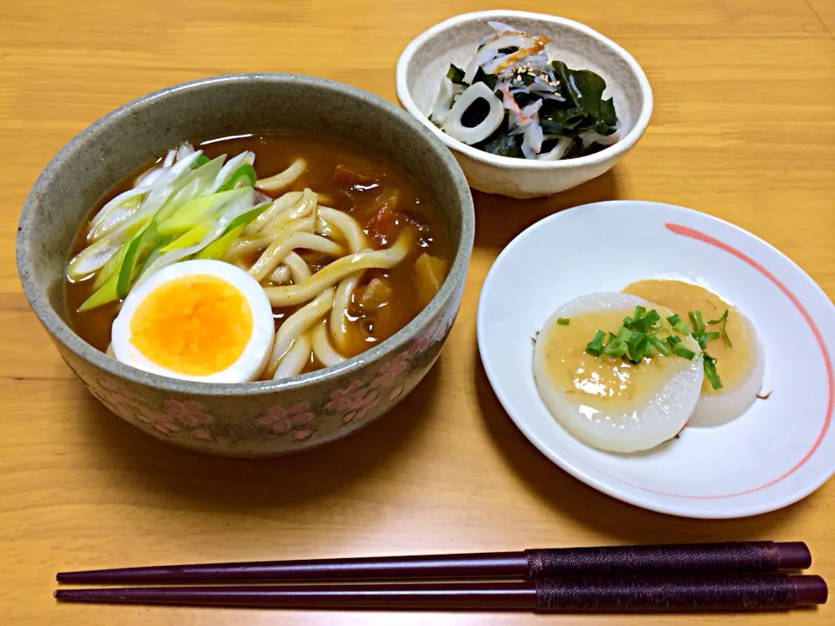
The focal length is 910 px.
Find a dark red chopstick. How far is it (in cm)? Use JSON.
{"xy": [498, 595], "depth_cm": 27.2}
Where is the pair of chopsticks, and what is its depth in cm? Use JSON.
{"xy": [488, 583], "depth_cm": 27.7}
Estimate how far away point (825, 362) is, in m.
0.335
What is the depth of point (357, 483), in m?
0.296
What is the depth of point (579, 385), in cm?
31.7
